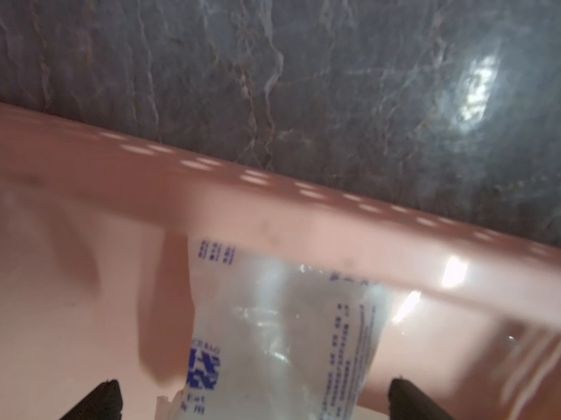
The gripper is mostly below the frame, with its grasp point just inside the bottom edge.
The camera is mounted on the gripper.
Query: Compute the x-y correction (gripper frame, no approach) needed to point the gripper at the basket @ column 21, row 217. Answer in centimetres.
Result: 9 cm to the left, 4 cm up
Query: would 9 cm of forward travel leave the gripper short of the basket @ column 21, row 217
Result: nope
